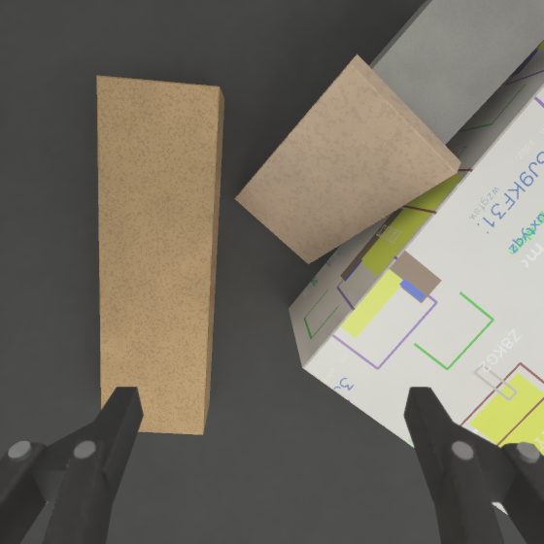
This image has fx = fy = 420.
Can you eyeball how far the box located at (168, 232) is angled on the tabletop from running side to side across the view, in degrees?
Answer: about 85 deg
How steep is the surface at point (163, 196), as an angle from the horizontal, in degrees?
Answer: about 0 deg
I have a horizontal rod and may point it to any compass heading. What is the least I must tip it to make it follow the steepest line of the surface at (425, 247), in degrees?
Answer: about 0 deg
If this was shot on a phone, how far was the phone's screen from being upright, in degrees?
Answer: about 77 deg
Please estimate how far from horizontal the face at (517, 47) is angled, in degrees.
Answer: about 0 deg
